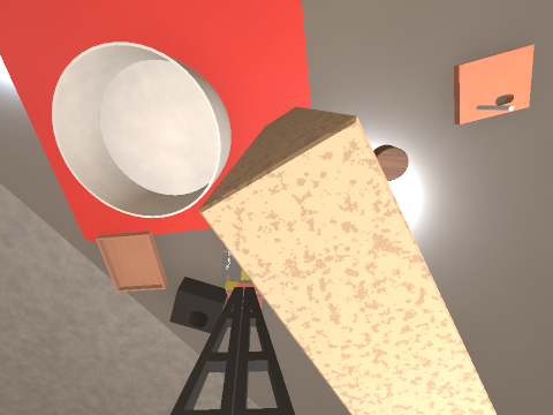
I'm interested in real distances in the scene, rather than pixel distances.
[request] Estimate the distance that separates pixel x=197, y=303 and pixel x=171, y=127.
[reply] 230 mm.
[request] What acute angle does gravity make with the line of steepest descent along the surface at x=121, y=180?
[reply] 4 degrees.
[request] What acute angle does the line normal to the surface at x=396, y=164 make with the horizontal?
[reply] 90 degrees.
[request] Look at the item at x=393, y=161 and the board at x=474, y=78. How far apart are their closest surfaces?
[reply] 61 mm.
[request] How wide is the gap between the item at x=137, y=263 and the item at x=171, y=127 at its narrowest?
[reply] 56 mm.
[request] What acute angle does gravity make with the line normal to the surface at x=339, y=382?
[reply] 0 degrees.
